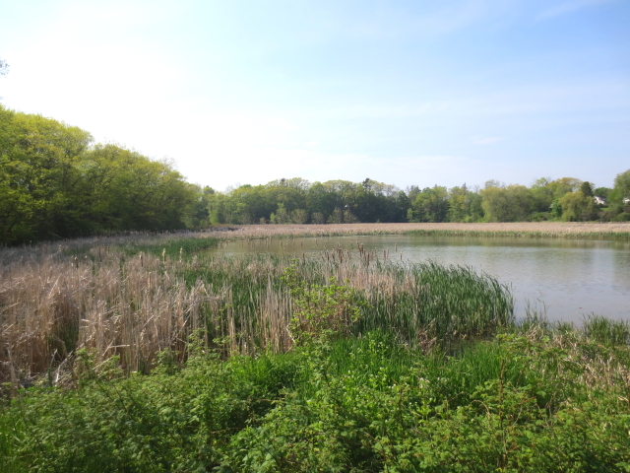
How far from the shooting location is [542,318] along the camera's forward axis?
6.69 metres

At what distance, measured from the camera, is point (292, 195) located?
72812mm

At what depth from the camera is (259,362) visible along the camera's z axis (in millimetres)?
3809

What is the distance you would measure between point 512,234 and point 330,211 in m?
44.2

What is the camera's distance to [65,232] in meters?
20.8

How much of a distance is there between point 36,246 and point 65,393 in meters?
14.1

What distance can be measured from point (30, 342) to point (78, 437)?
2967 mm

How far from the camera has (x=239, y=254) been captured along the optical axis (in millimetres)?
15602

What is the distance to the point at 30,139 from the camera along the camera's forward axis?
61.7 ft

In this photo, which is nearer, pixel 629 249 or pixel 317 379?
pixel 317 379

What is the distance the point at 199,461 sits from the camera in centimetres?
210

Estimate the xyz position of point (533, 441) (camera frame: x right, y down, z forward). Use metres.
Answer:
(1.21, 1.14, 1.96)

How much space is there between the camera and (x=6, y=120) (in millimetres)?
15445

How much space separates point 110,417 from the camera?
2236 millimetres

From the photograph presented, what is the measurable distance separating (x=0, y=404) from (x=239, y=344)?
2.48m

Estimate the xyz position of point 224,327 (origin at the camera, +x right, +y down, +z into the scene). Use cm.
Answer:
(-145, 146, 568)

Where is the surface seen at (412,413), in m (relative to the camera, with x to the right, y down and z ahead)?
(0.68, 1.23, 2.46)

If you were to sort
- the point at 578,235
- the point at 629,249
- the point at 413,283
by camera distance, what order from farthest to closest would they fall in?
the point at 578,235 > the point at 629,249 > the point at 413,283

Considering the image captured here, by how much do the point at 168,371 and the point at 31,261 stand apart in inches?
304

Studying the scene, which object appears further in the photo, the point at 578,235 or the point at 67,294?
the point at 578,235

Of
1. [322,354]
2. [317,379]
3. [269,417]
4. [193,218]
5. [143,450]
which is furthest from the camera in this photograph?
[193,218]

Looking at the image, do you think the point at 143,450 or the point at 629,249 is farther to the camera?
the point at 629,249

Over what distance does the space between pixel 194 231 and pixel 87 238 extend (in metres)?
16.5
